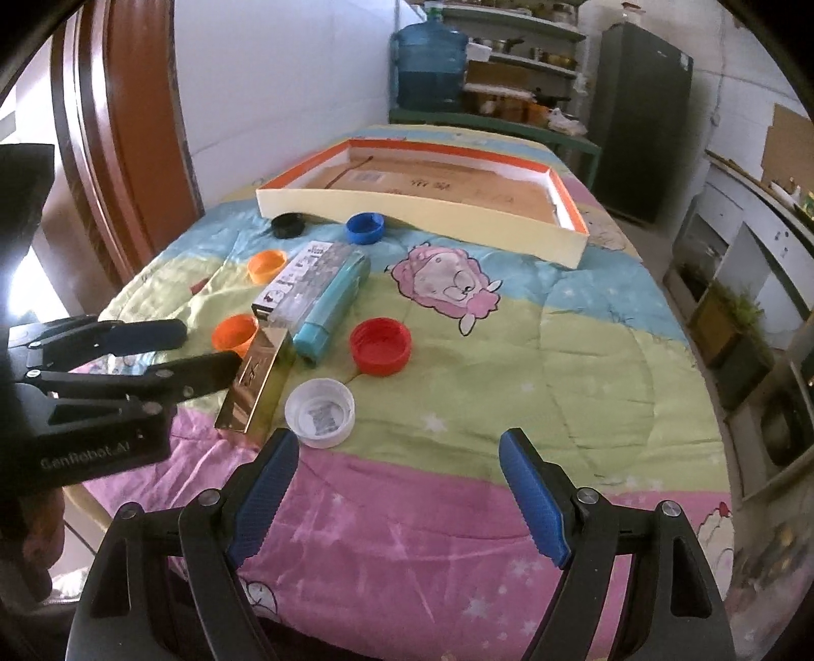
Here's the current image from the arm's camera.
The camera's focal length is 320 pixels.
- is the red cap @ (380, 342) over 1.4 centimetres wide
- yes
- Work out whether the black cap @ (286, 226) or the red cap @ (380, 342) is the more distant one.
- the black cap
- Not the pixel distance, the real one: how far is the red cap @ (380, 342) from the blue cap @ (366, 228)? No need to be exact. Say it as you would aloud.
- thirteen centimetres
